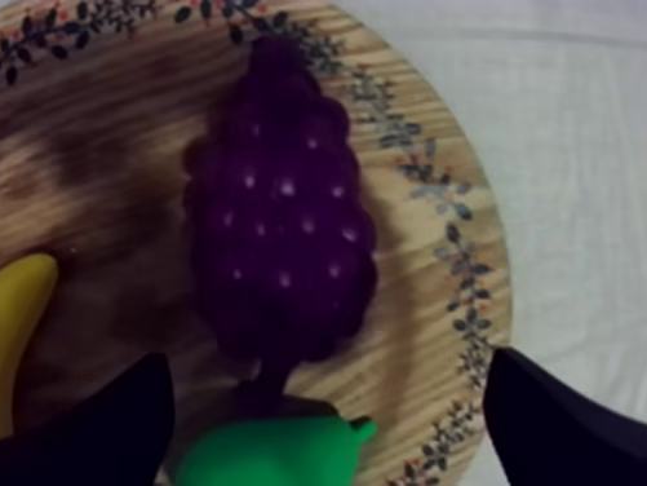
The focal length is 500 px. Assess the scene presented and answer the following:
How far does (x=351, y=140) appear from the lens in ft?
0.691

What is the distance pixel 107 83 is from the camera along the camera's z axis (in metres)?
0.187

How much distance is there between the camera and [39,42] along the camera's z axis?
0.175 m

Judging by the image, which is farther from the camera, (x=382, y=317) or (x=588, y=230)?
(x=588, y=230)

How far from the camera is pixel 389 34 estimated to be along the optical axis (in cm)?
22.1

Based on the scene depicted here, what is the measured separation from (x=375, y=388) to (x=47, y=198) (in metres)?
0.173

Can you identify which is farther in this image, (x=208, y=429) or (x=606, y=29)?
(x=606, y=29)

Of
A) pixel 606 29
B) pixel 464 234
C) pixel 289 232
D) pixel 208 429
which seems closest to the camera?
pixel 289 232

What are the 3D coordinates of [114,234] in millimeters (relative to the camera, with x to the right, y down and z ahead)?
(-88, -4, 199)

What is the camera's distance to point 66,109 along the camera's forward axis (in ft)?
0.604

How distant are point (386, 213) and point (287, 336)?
7.6 cm

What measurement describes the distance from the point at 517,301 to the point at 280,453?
14.3 centimetres

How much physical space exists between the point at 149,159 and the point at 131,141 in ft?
0.036

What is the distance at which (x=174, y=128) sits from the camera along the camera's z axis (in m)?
0.198

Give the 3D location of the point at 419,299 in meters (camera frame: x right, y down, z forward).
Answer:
(0.044, 0.026, 0.229)

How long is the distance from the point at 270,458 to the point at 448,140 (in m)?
0.158

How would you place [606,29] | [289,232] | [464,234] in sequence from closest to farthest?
[289,232] < [464,234] < [606,29]

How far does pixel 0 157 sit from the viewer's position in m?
0.179

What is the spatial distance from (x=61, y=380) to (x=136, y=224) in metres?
0.081

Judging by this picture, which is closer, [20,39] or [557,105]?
[20,39]

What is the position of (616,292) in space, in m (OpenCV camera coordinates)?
(0.177, 0.030, 0.264)

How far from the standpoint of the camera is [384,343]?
0.755 ft

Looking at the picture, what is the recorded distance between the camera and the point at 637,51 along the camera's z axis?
0.841 ft
